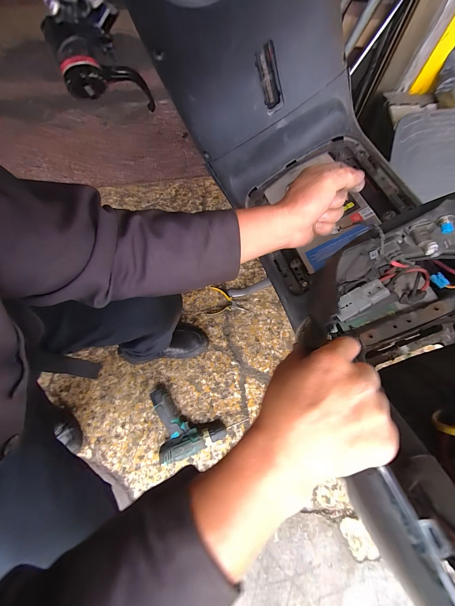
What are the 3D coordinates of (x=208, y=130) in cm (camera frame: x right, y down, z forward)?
(-4.5, -40.5, 55.1)

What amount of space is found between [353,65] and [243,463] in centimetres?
151.4

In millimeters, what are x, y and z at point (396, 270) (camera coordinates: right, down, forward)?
(319, -61, 443)

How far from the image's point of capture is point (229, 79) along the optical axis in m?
0.475

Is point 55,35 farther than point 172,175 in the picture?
No

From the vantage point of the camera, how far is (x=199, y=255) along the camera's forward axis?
0.280 m

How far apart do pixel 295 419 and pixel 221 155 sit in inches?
24.48

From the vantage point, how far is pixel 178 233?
0.271 m

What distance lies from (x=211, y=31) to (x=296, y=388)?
576 millimetres

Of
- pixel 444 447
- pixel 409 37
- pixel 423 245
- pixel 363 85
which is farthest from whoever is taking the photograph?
pixel 363 85

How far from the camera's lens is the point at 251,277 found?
86.7 centimetres

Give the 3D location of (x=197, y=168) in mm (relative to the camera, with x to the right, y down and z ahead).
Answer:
(-134, -596, 1036)

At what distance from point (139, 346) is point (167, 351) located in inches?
11.81

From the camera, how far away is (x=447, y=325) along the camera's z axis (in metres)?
0.483

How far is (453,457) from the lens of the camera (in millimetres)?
267

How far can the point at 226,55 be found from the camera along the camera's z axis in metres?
0.437

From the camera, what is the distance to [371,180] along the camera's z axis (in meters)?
0.551

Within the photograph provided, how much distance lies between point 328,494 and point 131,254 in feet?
2.575

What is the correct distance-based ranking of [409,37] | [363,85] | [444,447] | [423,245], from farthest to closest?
[363,85], [409,37], [423,245], [444,447]

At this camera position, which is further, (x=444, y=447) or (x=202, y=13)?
(x=202, y=13)

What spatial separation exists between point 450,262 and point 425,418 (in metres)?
0.301

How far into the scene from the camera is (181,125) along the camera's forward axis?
116.4 centimetres

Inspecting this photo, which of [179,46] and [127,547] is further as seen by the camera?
[179,46]
